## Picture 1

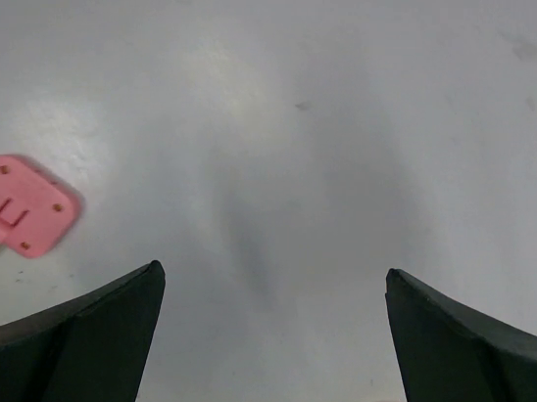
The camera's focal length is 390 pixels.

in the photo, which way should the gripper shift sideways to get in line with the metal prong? Left
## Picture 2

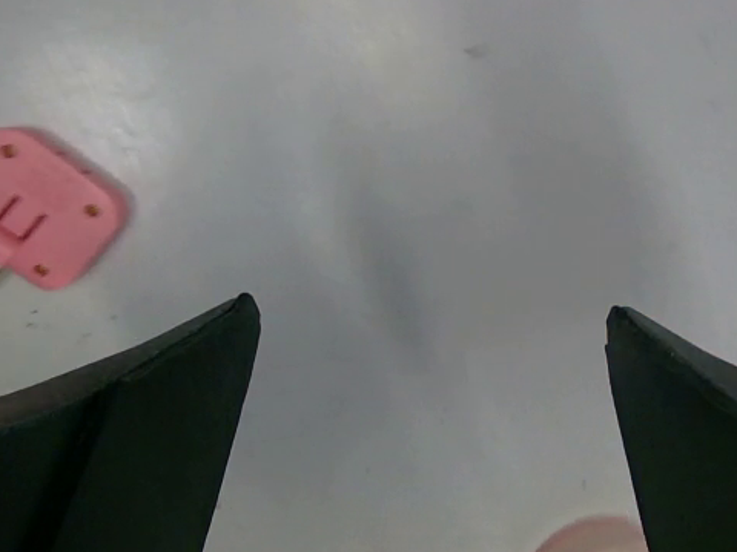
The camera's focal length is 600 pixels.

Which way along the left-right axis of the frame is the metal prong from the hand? Left
